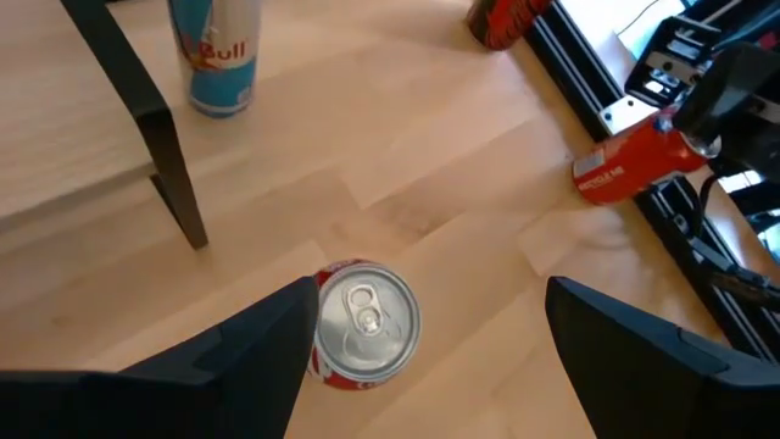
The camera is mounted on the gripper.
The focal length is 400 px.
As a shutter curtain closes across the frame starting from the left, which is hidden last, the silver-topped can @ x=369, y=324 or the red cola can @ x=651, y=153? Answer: the red cola can
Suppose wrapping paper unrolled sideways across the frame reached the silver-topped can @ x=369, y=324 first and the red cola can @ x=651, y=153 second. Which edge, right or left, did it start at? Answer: left
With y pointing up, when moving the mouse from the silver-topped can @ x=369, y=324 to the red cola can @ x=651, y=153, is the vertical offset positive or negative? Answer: positive
